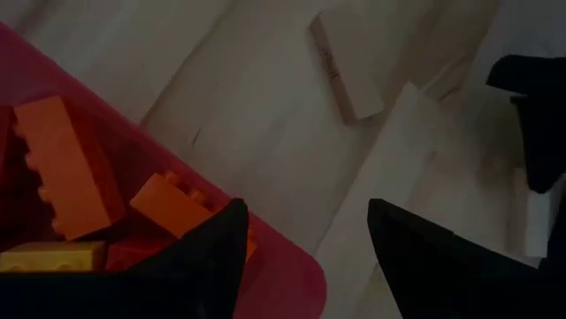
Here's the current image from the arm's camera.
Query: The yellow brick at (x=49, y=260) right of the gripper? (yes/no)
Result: No
